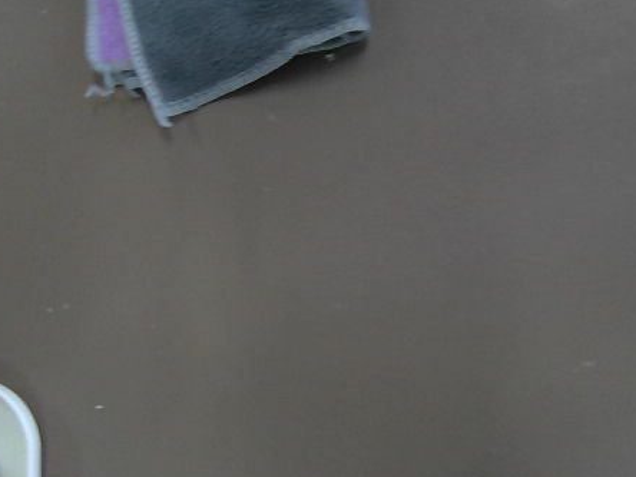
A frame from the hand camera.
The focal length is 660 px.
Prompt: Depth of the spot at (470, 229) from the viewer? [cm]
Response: roughly 28.4 centimetres

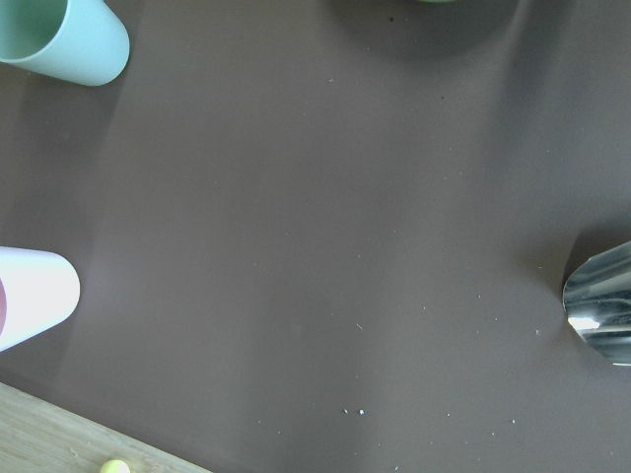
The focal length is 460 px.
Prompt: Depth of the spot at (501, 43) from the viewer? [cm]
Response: roughly 30.5 centimetres

